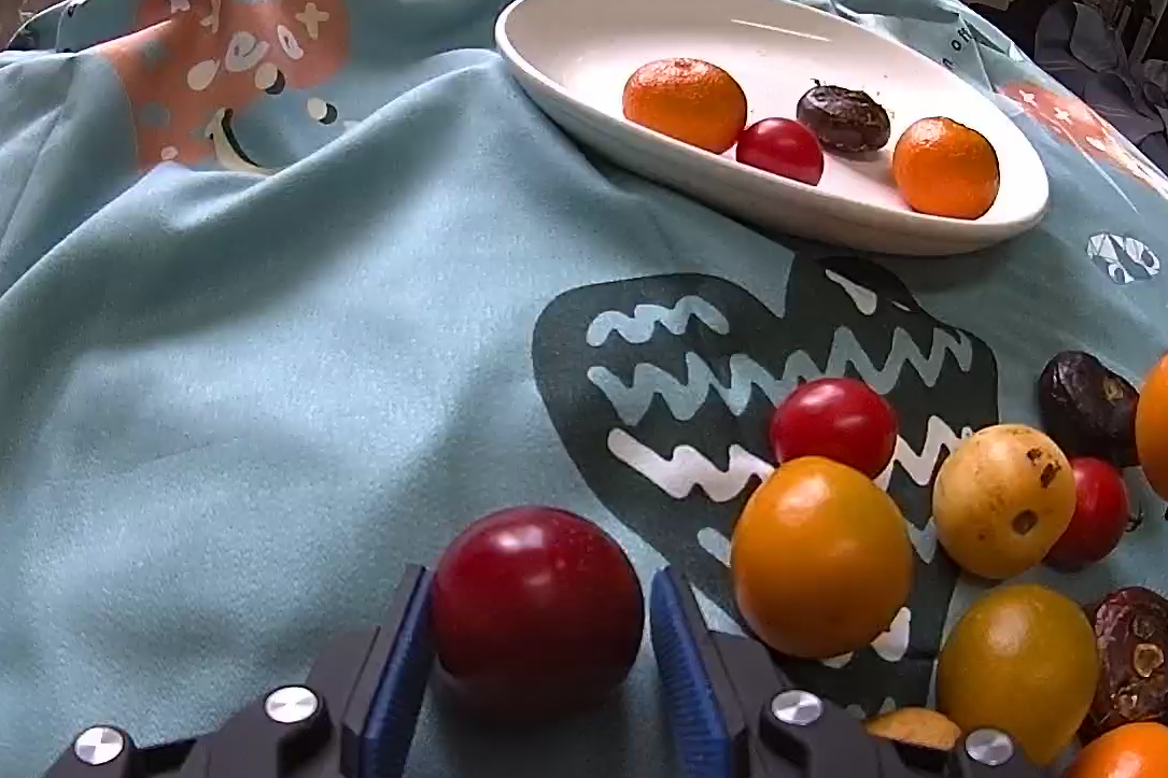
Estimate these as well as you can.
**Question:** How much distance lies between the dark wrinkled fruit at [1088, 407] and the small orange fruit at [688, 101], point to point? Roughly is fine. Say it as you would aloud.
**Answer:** Sixteen centimetres.

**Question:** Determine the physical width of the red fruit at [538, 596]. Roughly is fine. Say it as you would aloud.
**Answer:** Three centimetres.

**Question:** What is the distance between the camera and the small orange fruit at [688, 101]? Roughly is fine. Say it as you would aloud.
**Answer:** Twenty centimetres.

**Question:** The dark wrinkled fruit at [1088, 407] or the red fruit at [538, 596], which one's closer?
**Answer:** The red fruit.

